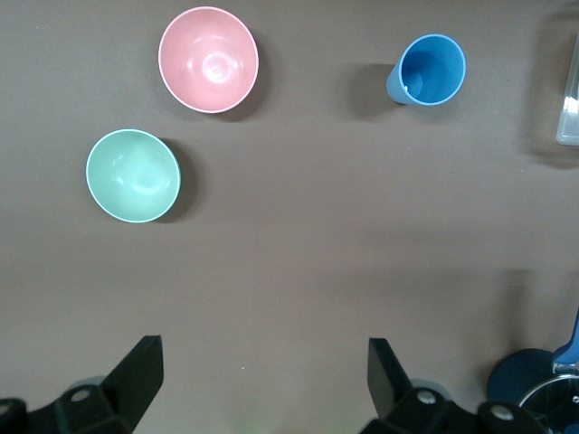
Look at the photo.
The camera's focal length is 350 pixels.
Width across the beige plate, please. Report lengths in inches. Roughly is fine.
Not in this picture.

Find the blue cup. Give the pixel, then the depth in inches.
x=430, y=70, 20 inches

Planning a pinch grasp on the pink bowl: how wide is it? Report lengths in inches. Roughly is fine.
5

